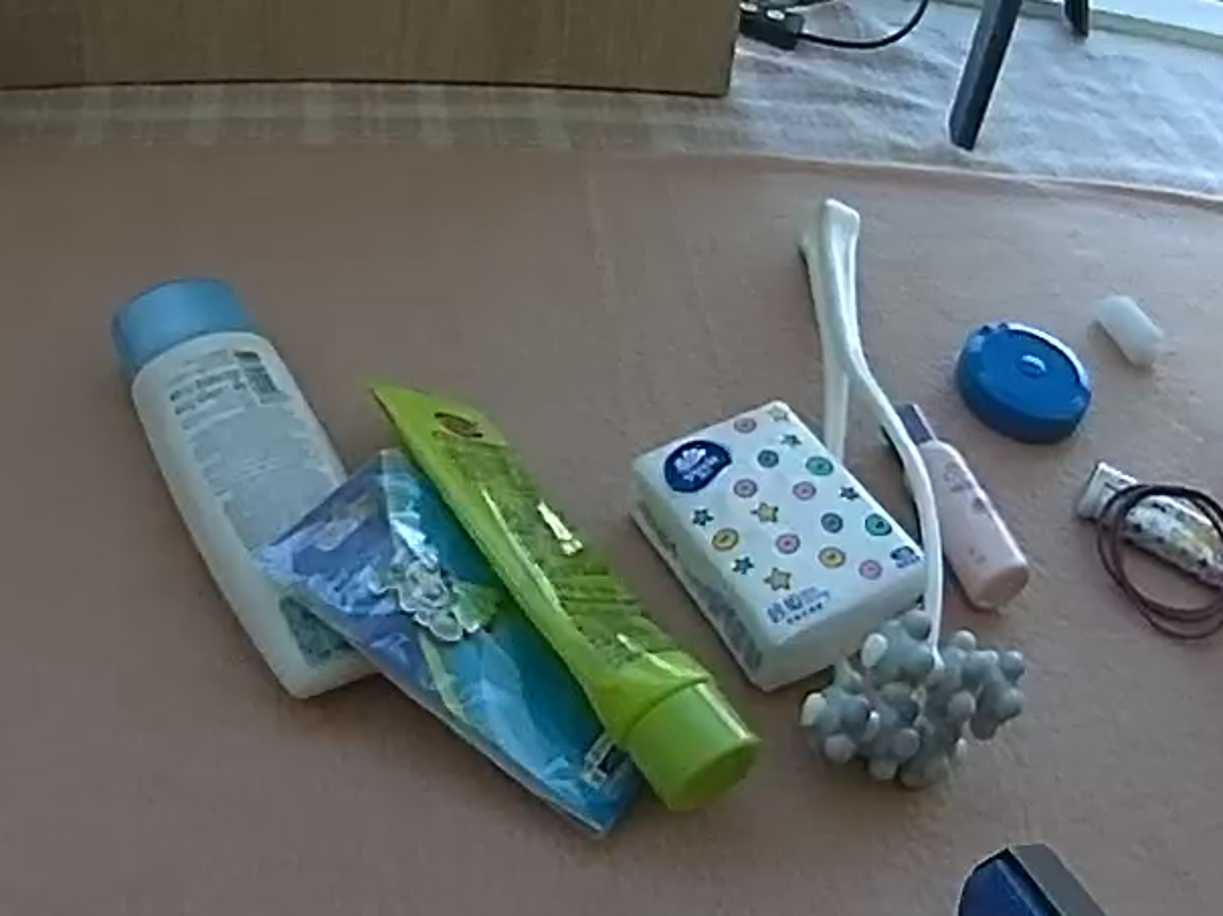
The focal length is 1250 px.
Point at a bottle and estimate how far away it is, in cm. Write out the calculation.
Location: (241, 451)
Endpoints: (181, 517), (332, 445)
Size in the image = sqrt((332 - 181)^2 + (517 - 445)^2) = 167 px
Physical size: about 4.7 cm
Distance from the camera = focal length * physical size / size in the image = 1250 * 4.7 / 167 = 35.2 cm
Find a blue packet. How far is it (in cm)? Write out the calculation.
Location: (377, 561)
Endpoints: (322, 502), (626, 806)
Size in the image = sqrt((626 - 322)^2 + (806 - 502)^2) = 430 px
Physical size: about 11.1 cm
Distance from the camera = focal length * physical size / size in the image = 1250 * 11.1 / 430 = 32.3 cm
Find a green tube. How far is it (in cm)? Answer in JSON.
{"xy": [645, 688], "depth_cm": 28.9}
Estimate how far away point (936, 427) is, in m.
0.40
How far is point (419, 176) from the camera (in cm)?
47.7
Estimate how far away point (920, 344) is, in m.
0.43
